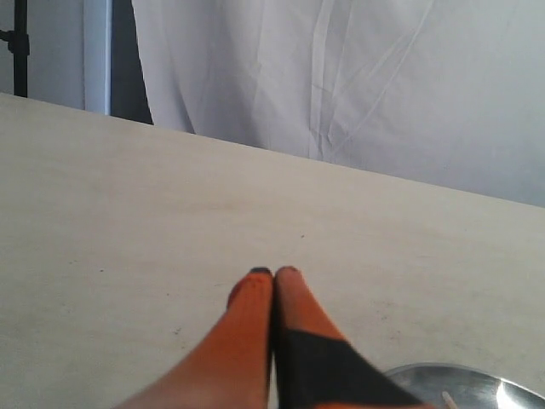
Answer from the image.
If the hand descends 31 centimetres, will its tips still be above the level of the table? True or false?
False.

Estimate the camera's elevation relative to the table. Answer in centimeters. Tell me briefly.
The camera is 27 centimetres above the table.

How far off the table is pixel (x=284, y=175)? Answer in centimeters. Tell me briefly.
Measured up from the table, pixel (x=284, y=175) is at 0 centimetres.

